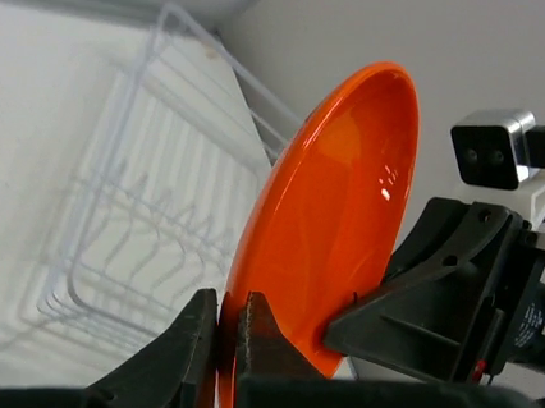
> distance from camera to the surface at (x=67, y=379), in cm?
45.1 centimetres.
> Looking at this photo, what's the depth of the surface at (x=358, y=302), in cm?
24.2 centimetres.
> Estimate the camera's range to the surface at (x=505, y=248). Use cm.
26.2 centimetres.
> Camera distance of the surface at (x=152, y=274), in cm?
58.1 centimetres.
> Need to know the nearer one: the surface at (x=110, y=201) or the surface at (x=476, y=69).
The surface at (x=110, y=201).
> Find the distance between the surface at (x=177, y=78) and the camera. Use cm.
75.8 centimetres.
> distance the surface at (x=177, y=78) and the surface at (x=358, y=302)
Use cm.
59.6 centimetres.
